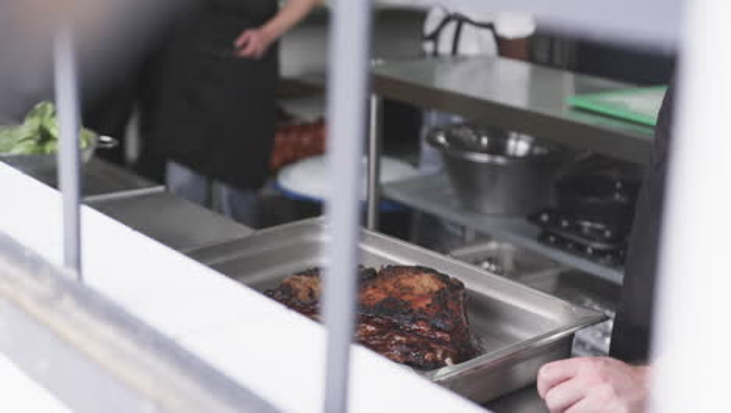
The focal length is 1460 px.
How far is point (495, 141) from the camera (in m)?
3.211
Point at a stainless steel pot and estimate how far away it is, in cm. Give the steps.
Position in the image: (497, 168)
Opposite edges: (427, 138), (550, 186)
Size in the image = √((550 − 427)² + (186 − 138)²) = 132 px
Real size ≈ 28.2 cm
Depth = focal length × real size / size in the image = 1460 × 28.2 / 132 = 311.9 cm
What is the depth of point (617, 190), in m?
2.930
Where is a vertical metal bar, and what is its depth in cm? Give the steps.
Position in the image: (69, 143)
Opposite edges: (66, 27), (78, 277)
Size in the image = √((78 − 66)² + (277 − 27)²) = 250 px
Real size ≈ 26.9 cm
Depth = focal length × real size / size in the image = 1460 × 26.9 / 250 = 157.1 cm
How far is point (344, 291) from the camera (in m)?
1.301
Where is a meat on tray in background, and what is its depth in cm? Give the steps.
Position in the image: (397, 313)
Opposite edges: (269, 290), (470, 333)
Size in the image = √((470 − 269)² + (333 − 290)²) = 206 px
Real size ≈ 25.4 cm
Depth = focal length × real size / size in the image = 1460 × 25.4 / 206 = 180.0 cm
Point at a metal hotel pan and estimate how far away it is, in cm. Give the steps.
Position in the image: (489, 304)
Opposite edges: (189, 254), (570, 348)
Size in the image = √((570 − 189)² + (348 − 254)²) = 392 px
Real size ≈ 50.3 cm
Depth = focal length × real size / size in the image = 1460 × 50.3 / 392 = 187.3 cm
